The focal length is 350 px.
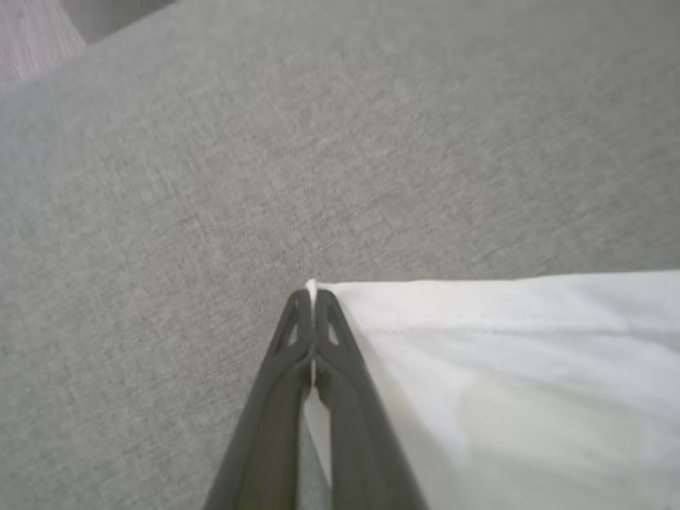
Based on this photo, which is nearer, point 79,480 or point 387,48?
point 79,480

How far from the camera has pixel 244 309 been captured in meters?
0.101

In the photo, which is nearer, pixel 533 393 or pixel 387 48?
pixel 533 393

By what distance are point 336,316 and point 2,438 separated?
0.110m

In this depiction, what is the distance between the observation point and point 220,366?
98 mm

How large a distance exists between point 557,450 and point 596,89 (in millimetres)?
112

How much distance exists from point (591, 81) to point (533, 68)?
0.019 meters

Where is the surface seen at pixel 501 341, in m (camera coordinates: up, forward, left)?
(-0.024, 0.099, -0.045)

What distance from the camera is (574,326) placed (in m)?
0.100

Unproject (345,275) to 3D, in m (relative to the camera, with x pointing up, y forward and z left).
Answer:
(-0.006, 0.104, -0.001)

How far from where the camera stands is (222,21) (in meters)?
0.124

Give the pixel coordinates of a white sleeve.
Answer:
(532, 354)

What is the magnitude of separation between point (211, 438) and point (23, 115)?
0.439ft

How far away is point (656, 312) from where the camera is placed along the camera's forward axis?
101mm

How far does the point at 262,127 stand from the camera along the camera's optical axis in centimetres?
11.3

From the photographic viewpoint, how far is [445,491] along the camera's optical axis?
9.0cm

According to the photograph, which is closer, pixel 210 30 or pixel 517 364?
pixel 517 364

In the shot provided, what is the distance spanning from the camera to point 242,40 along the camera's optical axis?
4.76 inches
